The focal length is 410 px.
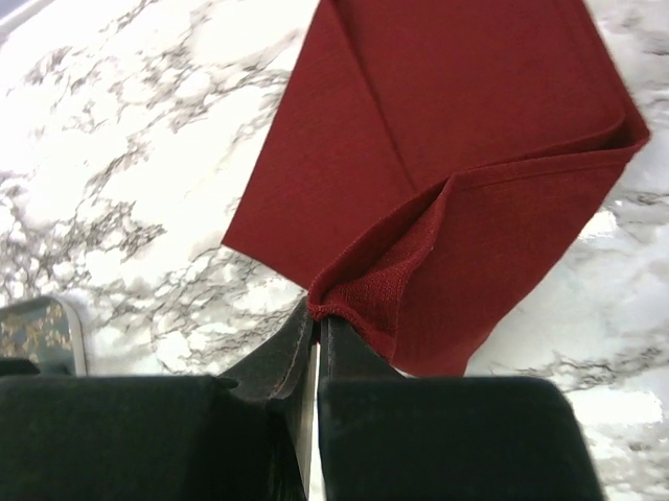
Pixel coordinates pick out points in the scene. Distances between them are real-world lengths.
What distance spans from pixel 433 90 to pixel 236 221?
196 mm

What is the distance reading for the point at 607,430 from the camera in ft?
0.85

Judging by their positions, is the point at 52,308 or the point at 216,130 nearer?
the point at 216,130

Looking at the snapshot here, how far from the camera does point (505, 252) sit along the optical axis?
19.8 centimetres

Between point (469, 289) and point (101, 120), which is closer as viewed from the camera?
point (469, 289)

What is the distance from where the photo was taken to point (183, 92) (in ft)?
1.36

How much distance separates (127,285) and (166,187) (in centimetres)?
11.5

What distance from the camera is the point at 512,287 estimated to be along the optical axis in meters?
0.20

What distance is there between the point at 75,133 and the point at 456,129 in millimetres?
438

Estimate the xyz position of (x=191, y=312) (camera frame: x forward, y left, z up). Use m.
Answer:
(0.399, 0.142, -0.058)

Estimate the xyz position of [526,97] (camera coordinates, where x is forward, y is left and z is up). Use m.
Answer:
(0.285, -0.132, 0.109)

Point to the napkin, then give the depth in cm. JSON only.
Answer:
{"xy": [450, 137], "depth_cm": 30.4}

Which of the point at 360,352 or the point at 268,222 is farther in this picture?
the point at 268,222

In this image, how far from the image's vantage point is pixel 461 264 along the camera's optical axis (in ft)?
0.62

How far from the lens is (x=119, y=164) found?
1.470 feet

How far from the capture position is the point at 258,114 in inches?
14.85

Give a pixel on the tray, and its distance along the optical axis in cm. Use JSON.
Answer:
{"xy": [47, 329], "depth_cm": 47.8}

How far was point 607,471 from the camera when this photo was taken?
0.852 feet

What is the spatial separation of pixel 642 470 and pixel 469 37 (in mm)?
314
